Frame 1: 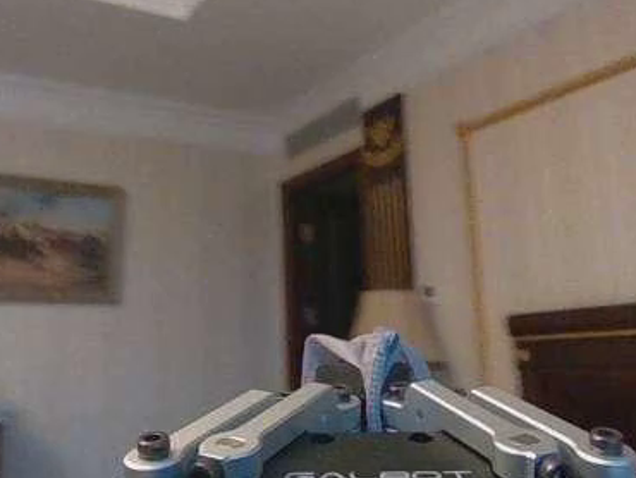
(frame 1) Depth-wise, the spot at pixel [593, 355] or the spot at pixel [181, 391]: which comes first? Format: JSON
{"estimate": "spot at pixel [593, 355]"}
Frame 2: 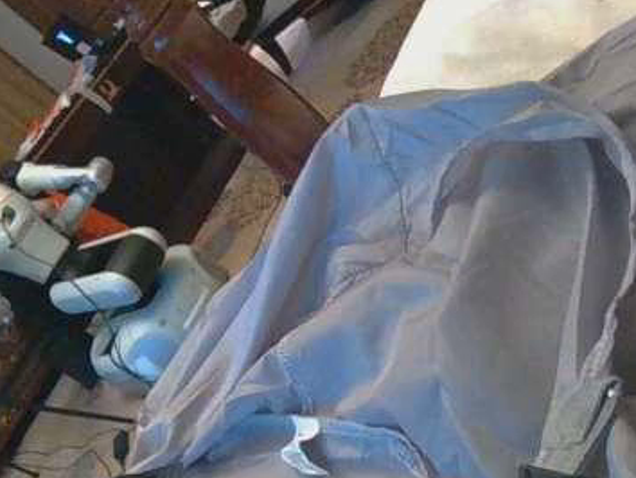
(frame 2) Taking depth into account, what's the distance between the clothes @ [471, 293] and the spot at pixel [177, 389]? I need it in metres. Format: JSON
{"estimate_m": 0.28}
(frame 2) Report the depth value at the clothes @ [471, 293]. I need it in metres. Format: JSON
{"estimate_m": 0.33}
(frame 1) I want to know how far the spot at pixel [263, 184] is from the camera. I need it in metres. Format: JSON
{"estimate_m": 4.14}
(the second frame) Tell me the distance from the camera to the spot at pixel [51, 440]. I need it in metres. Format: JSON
{"estimate_m": 2.90}
